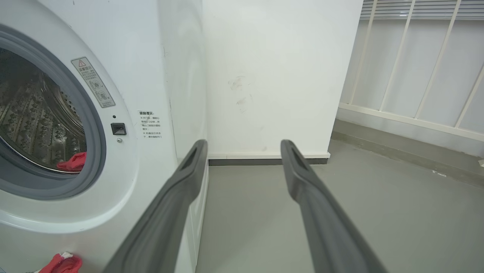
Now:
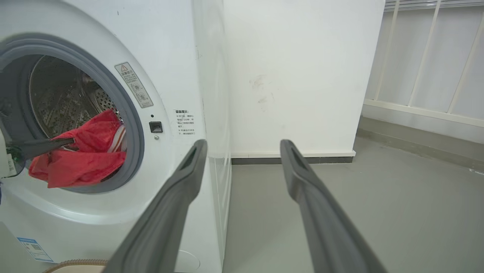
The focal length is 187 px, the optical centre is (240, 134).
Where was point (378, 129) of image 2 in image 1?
[352, 132]
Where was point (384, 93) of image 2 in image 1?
[358, 97]
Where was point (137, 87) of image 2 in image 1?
[96, 85]
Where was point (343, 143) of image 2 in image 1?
[319, 144]
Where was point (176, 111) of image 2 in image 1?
[140, 113]
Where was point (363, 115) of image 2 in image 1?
[338, 118]
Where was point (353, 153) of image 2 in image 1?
[328, 155]
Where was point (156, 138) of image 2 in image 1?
[119, 140]
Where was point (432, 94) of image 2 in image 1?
[401, 100]
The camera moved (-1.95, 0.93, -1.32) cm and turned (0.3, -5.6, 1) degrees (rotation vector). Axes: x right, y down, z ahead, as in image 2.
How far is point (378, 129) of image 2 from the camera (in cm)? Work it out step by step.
Match in image 1: (352, 132)
Lens distortion: small
Corrected for the turn = (352, 132) rotated by (-0.3, 5.6, -1) degrees = (378, 131)
Shift in y = 131 − 129 = 2 px, too small to triangulate
Depth ≈ 134.5 cm
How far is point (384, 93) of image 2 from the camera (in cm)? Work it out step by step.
Match in image 1: (358, 97)
Lens distortion: small
Corrected for the turn = (358, 97) rotated by (-0.3, 5.6, -1) degrees = (384, 93)
Shift in x = 384 − 384 = 0 px, too small to triangulate
Depth ≈ 134.4 cm
